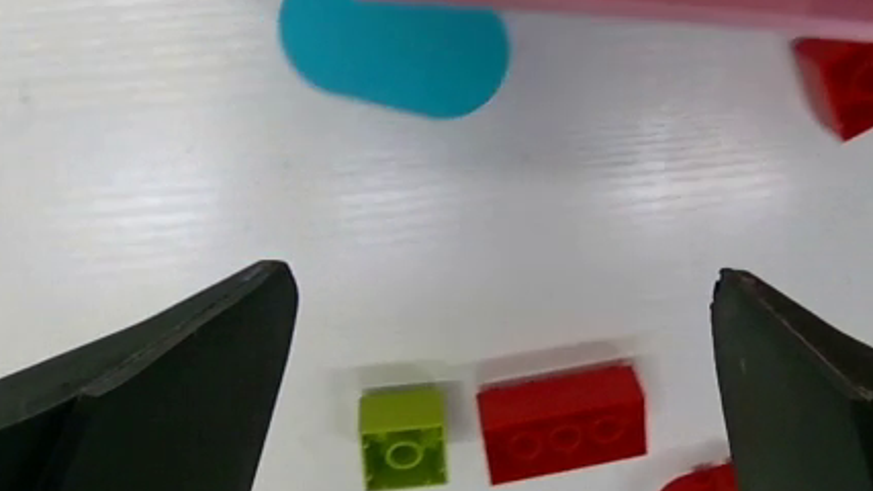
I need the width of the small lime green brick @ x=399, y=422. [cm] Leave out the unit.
3.0
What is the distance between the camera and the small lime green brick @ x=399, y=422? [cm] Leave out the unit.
29.4
